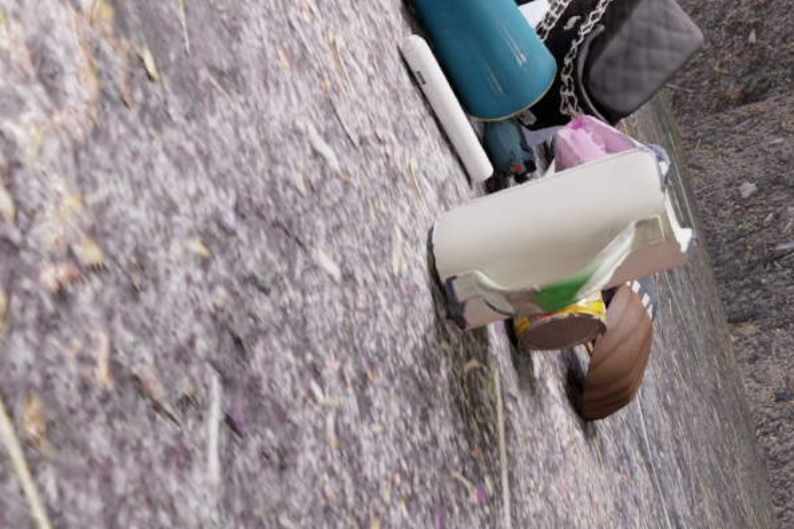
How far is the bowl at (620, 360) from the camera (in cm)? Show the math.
Edge pixels: (638, 281), (601, 419)
Real size across the view ~ 12.1 cm
Apparent size = sqrt((638 - 601)**2 + (419 - 281)**2) = 143 px
Focal length ~ 1230 px
Depth = focal length * real size / apparent size = 1230 * 12.1 / 143 = 104.1 cm
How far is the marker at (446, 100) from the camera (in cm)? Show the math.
Edge pixels: (407, 35), (486, 181)
Real size across the view ~ 11.4 cm
Apparent size = sqrt((486 - 407)**2 + (181 - 35)**2) = 166 px
Depth = focal length * real size / apparent size = 1230 * 11.4 / 166 = 84.5 cm
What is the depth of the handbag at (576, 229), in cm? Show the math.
Edge pixels: (435, 278), (673, 200)
Real size across the view ~ 14.7 cm
Apparent size = sqrt((673 - 435)**2 + (278 - 200)**2) = 250 px
Depth = focal length * real size / apparent size = 1230 * 14.7 / 250 = 72.3 cm
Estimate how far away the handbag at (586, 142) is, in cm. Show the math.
Edge pixels: (554, 157), (625, 135)
Real size across the view ~ 7.2 cm
Apparent size = sqrt((625 - 554)**2 + (157 - 135)**2) = 74 px
Depth = focal length * real size / apparent size = 1230 * 7.2 / 74 = 119.7 cm
